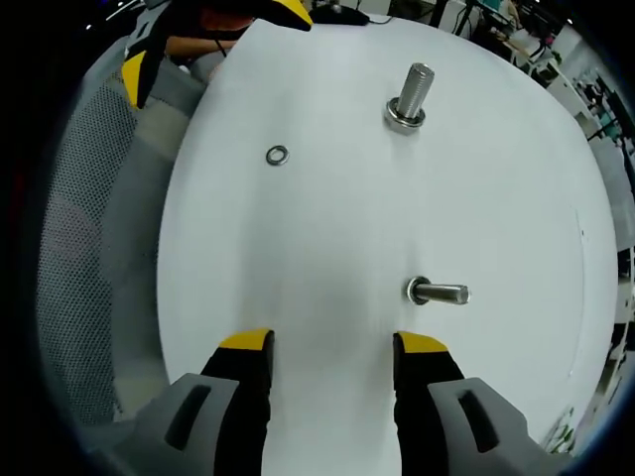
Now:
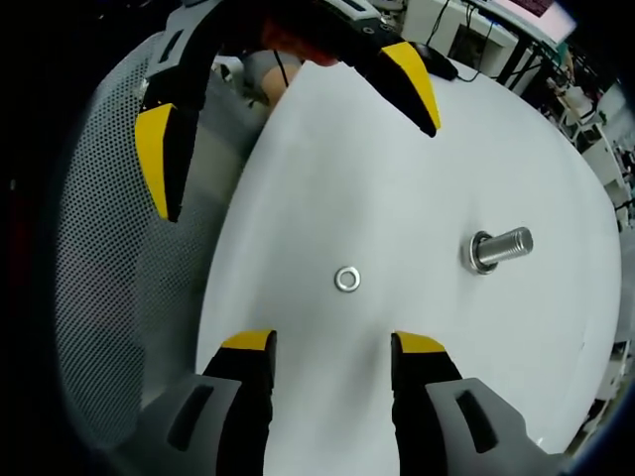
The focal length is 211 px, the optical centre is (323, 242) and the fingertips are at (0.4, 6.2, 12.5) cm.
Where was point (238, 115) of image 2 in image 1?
[186, 82]
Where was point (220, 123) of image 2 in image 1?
[171, 92]
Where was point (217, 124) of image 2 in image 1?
[169, 96]
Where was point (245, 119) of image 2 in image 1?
[191, 85]
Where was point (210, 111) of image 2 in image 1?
[163, 85]
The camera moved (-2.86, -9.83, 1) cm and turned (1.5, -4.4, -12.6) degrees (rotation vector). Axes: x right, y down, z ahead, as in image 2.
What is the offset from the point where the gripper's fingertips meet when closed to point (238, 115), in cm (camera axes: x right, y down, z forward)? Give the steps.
In image 1: (186, 82)
Lens distortion: too large to triangulate
Depth: about 17.0 cm
Right of the camera: about -8.5 cm
Down from the camera: about -12.7 cm
From the fingertips = (right, down, depth) - fingertips = (-8.5, -12.7, 17.0) - (0.4, 6.2, 12.5) = (-8.9, -18.9, 4.5) cm
Between the fingers? no
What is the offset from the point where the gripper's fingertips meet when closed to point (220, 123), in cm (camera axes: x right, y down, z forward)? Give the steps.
In image 1: (171, 92)
Lens distortion: too large to triangulate
Depth: about 16.3 cm
Right of the camera: about -10.0 cm
Down from the camera: about -11.6 cm
From the fingertips = (right, down, depth) - fingertips = (-10.0, -11.6, 16.3) - (0.4, 6.2, 12.5) = (-10.4, -17.8, 3.8) cm
Between the fingers? no
